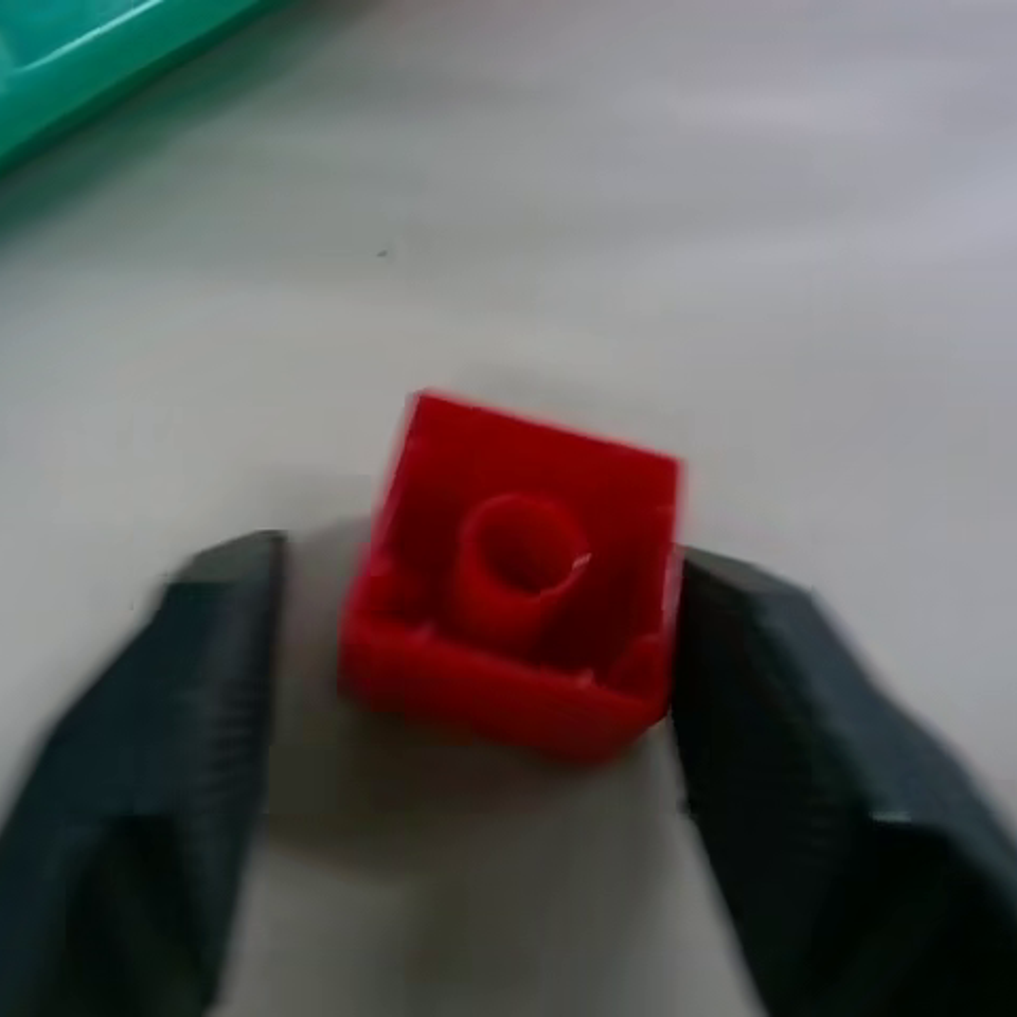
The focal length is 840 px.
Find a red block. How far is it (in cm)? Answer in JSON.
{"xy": [511, 609], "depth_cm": 8.7}
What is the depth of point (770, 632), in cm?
7.5
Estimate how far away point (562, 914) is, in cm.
9.1
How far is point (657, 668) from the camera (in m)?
0.084
